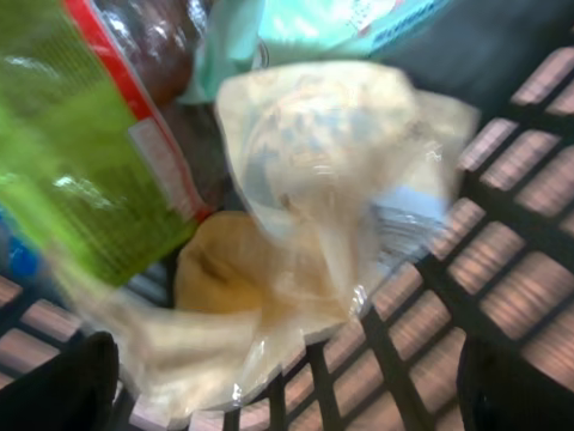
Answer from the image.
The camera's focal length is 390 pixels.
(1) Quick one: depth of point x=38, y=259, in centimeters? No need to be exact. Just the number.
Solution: 21
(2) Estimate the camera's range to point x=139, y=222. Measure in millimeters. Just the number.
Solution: 173
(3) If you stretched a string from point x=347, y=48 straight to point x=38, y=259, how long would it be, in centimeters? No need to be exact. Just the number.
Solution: 19
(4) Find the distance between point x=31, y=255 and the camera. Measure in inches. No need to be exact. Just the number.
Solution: 8
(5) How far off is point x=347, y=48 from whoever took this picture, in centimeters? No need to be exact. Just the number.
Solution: 17
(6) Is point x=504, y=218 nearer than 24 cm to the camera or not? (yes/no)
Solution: yes
